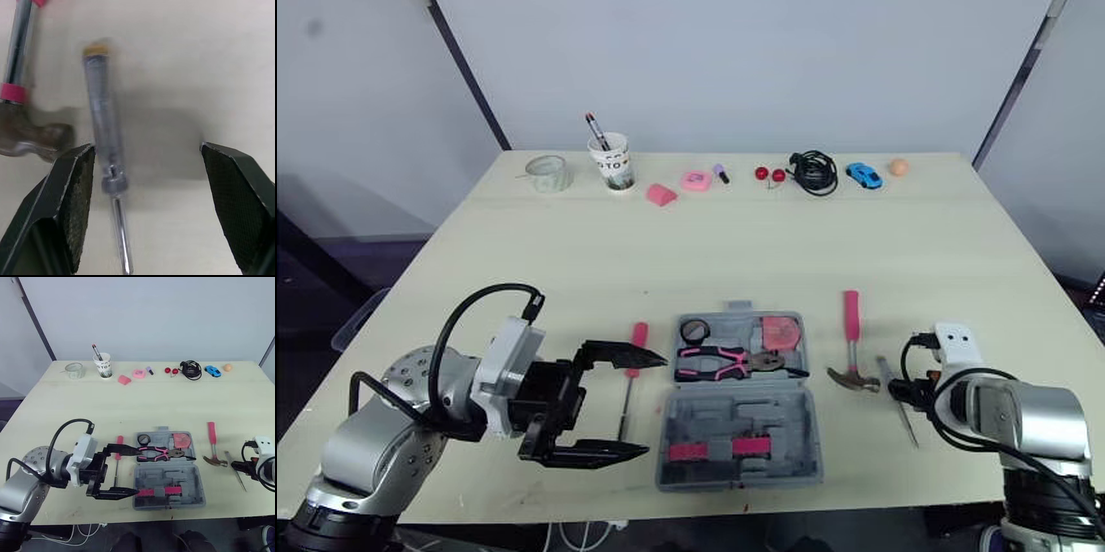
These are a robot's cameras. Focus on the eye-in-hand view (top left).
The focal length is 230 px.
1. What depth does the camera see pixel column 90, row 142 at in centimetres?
11.0 cm
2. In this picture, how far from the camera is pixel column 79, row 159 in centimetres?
8.0 cm
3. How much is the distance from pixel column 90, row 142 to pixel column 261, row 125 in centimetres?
7.8 cm
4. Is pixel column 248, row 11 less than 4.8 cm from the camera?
nope
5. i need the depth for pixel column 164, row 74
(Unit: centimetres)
10.4 cm
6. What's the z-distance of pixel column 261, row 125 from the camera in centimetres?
10.0 cm
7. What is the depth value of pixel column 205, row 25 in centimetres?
10.1 cm
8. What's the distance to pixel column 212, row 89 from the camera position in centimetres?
10.2 cm
